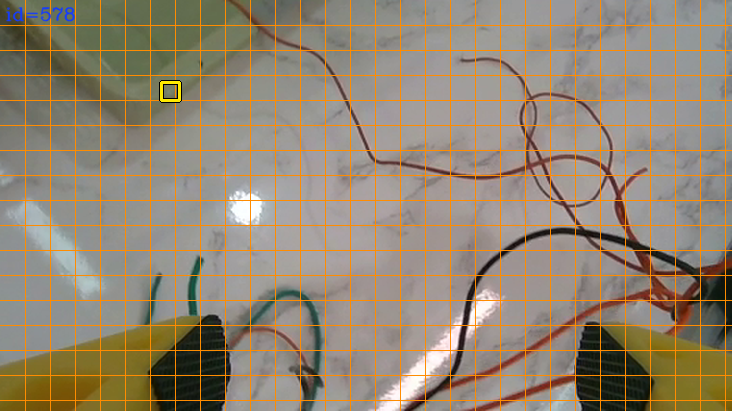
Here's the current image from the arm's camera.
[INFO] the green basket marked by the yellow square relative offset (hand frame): 9 cm to the left; 0 cm up; 13 cm forward
